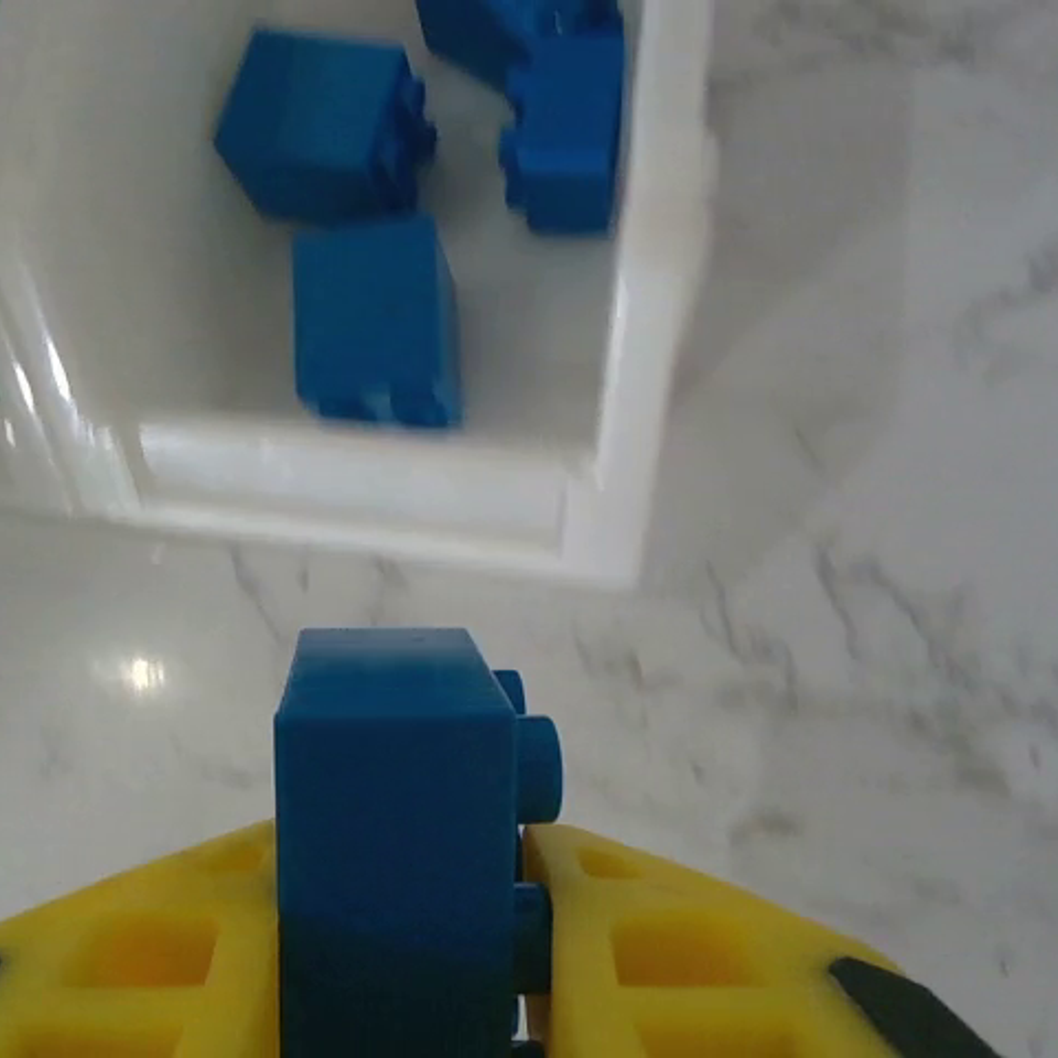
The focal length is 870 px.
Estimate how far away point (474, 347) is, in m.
0.215
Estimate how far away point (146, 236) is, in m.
0.183
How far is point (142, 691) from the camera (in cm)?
21.6
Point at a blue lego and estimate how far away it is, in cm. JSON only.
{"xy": [327, 137], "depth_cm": 19.4}
